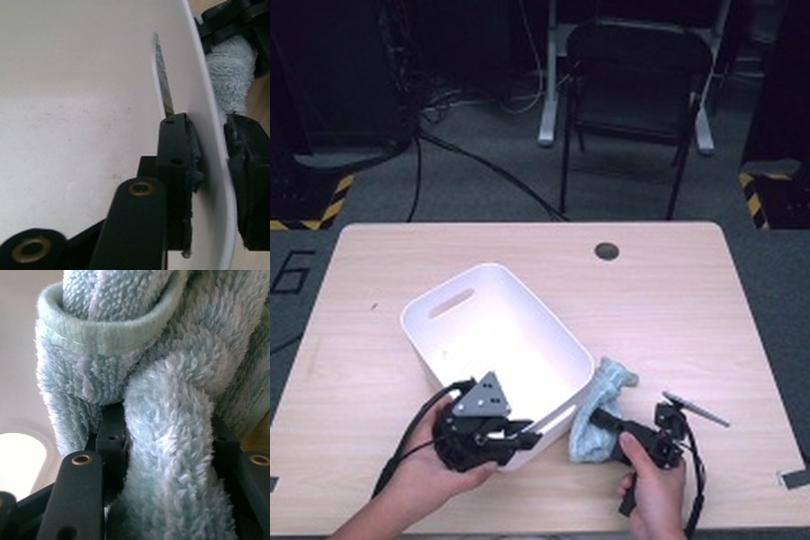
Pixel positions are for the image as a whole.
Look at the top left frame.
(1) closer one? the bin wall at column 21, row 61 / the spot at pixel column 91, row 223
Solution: the spot at pixel column 91, row 223
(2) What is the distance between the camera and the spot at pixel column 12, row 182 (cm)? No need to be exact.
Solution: 23 centimeters
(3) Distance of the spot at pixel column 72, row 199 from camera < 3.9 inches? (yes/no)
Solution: no
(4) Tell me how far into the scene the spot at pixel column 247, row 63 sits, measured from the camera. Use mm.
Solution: 175 millimeters
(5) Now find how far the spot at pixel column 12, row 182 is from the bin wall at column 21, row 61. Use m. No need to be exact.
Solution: 0.09 meters
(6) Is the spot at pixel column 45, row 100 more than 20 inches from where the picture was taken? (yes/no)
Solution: no
